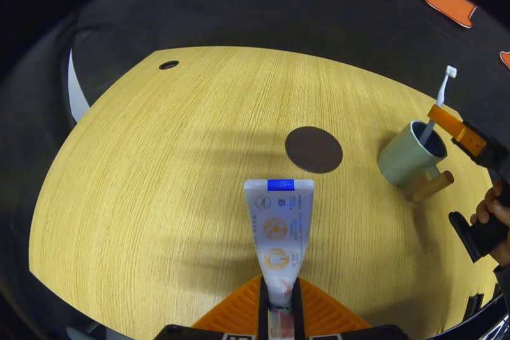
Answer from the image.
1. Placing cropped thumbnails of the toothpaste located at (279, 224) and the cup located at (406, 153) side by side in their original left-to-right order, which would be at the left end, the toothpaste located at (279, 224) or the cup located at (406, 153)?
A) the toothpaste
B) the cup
A
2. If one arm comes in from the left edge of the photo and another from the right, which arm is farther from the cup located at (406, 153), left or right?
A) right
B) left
B
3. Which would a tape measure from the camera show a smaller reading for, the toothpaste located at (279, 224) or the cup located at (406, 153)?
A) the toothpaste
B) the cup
A
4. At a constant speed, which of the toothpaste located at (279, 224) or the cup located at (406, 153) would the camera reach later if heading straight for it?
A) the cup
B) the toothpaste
A
